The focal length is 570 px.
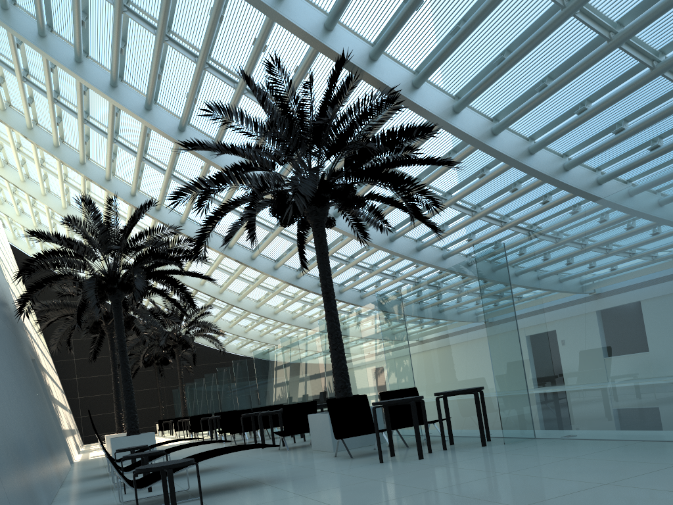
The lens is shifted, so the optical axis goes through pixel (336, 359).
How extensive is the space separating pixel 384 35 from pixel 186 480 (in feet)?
27.0

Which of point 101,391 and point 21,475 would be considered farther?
point 101,391

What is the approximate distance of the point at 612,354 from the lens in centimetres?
633

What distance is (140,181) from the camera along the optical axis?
20175 millimetres

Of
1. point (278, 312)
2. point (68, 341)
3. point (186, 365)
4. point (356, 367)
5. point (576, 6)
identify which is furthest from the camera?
point (186, 365)

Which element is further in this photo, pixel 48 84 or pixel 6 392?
pixel 48 84

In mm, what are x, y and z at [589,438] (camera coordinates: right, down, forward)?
(2975, 930, 6745)

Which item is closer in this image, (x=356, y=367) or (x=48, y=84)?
(x=356, y=367)

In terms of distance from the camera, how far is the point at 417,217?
9384 mm

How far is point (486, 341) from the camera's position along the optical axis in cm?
827

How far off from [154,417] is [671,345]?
35903 mm

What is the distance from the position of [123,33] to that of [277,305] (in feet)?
52.8

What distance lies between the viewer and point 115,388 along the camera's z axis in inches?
769

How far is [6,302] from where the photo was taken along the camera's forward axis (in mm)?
13570

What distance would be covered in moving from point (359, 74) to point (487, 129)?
2829 mm

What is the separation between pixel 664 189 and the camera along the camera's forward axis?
5.58m

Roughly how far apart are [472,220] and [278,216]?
697cm

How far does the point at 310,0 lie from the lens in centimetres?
1032

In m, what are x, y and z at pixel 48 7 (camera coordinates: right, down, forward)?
(-6.88, -8.39, 13.67)

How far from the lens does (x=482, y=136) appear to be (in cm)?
1146

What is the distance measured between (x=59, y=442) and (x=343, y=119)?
1022cm

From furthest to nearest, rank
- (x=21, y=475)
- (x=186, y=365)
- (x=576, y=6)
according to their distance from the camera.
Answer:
(x=186, y=365), (x=576, y=6), (x=21, y=475)

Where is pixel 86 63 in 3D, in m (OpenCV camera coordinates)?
(-6.34, -7.49, 14.53)
